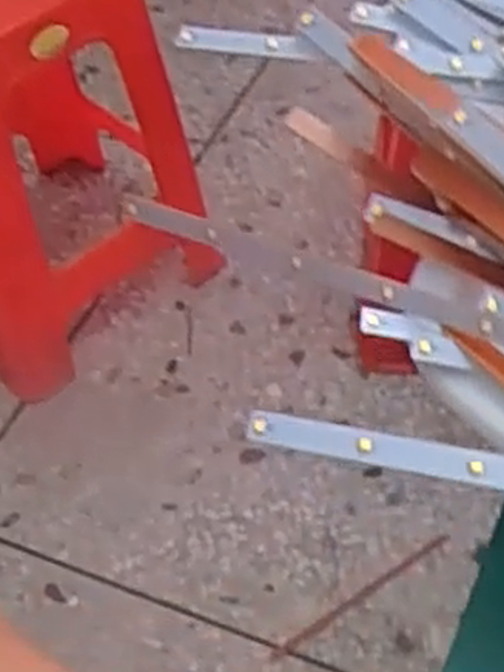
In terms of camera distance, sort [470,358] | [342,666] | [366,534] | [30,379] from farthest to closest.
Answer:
[30,379], [366,534], [342,666], [470,358]

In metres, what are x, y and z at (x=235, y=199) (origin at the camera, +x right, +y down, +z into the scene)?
(-0.026, -0.212, 1.705)

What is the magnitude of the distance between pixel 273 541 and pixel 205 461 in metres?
0.151

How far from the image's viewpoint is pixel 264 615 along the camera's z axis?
3.945 feet

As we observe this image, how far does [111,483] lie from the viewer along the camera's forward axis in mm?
1353

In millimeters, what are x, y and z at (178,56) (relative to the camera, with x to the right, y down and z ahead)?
(-130, -492, 1948)

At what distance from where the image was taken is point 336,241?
162.4 centimetres

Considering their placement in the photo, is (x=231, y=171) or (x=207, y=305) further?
(x=231, y=171)

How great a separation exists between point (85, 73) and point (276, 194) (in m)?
0.499

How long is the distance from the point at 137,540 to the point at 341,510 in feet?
0.811

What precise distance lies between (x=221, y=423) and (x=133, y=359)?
0.569ft

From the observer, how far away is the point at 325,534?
1.272 meters

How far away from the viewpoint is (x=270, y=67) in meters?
1.849

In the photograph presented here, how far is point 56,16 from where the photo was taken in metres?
1.228

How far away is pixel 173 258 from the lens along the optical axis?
1597mm

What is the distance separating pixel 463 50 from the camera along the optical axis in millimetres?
376

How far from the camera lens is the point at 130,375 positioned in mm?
1469

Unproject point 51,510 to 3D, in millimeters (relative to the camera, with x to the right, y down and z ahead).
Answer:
(-246, 215, 1317)

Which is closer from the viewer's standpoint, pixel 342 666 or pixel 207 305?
pixel 342 666

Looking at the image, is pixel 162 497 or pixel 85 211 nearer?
pixel 162 497

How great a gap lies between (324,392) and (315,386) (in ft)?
0.067

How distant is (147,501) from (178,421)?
12.6cm

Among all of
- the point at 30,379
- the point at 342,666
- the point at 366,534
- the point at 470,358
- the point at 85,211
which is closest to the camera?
the point at 470,358
